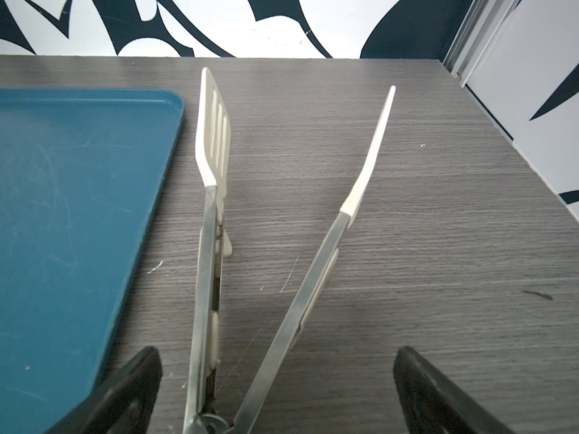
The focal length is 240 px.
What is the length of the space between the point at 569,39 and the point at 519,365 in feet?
1.118

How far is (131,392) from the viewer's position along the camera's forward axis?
7.4 cm

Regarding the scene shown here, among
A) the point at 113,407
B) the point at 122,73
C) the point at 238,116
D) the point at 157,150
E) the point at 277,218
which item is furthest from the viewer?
the point at 122,73

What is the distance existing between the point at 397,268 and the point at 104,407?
0.170m

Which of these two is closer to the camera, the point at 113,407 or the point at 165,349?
the point at 113,407

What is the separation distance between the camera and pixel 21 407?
11.1cm

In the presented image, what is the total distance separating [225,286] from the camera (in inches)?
6.22

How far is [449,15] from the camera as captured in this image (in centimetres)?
37.6

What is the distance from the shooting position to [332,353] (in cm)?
14.1

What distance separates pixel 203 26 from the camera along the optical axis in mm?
355

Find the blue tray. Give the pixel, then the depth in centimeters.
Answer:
(42, 225), 16.8 centimeters

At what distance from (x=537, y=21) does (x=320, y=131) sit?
30.4 cm

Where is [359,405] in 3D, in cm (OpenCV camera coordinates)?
(3.6, 9.2, 12.8)

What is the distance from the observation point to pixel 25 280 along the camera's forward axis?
0.145 metres

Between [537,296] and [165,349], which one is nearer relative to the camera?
[165,349]

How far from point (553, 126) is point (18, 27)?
70.6 centimetres

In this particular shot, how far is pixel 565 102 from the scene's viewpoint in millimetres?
284

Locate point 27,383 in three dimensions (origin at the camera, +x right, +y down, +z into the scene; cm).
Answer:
(-13.4, 8.0, 11.7)
